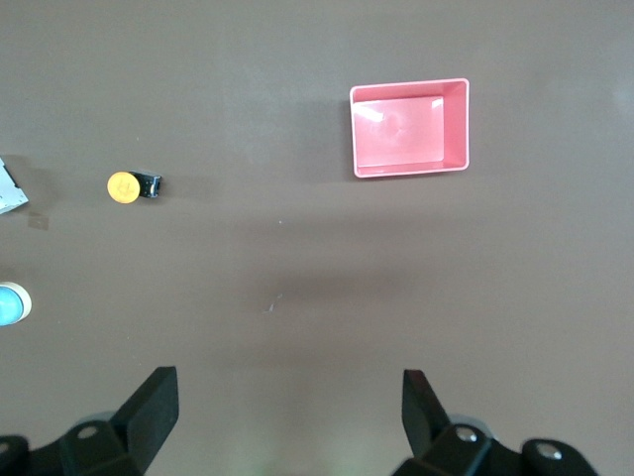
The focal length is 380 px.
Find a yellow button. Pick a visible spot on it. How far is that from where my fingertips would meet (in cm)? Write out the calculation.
Where the fingertips would meet: pixel (294, 379), depth ≈ 16.4 cm
Yellow button: pixel (124, 187), depth ≈ 47.2 cm
Forward = object depth - fingertip depth = 47.2 - 16.4 = 30.8 cm
Right of the fingertips ≈ -23.1 cm
Down from the fingertips ≈ -12.4 cm
Distance = √(forward² + right² + down²) = √(30.8² + (-23.1)² + (-12.4)²) = 40.4 cm
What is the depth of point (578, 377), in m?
0.627
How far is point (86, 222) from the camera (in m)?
0.560
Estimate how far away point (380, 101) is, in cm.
52.7
